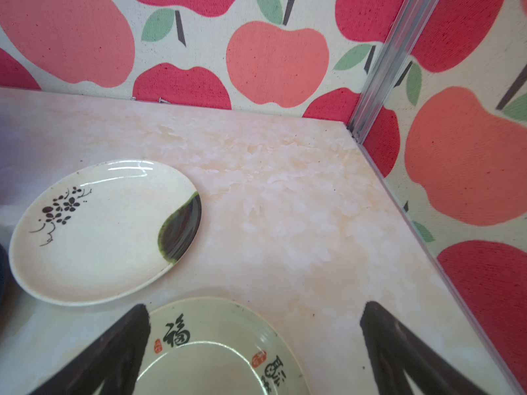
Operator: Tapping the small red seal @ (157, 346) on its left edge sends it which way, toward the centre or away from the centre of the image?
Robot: toward the centre
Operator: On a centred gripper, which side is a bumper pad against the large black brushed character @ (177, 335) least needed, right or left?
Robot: right
